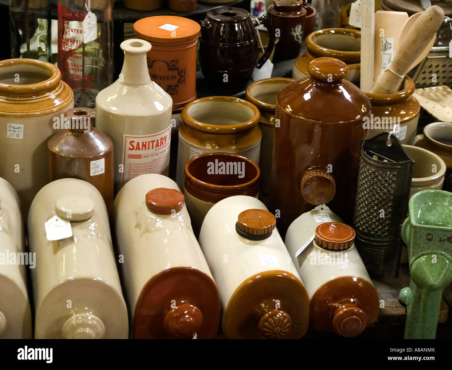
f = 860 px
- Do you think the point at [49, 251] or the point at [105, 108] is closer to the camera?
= point at [49, 251]
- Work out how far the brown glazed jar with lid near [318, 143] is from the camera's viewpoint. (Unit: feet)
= 4
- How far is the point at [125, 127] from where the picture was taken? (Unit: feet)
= 4
